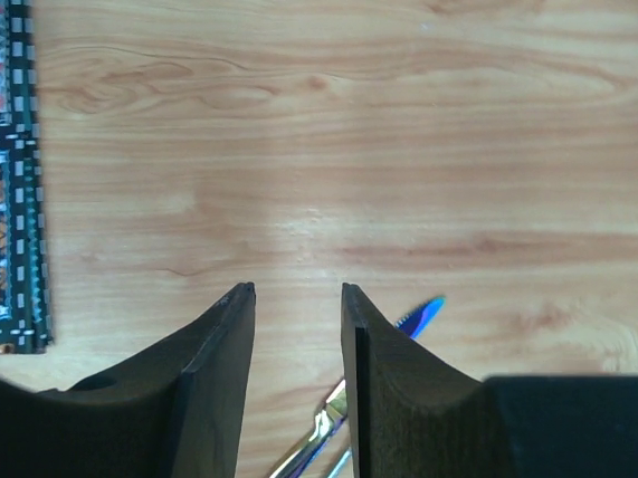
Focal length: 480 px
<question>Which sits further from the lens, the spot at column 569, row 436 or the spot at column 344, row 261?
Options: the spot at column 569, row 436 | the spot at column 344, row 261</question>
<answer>the spot at column 344, row 261</answer>
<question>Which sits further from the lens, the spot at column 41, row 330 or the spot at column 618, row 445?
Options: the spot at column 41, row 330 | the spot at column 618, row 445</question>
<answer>the spot at column 41, row 330</answer>
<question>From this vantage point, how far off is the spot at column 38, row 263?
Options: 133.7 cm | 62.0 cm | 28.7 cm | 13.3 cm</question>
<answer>28.7 cm</answer>
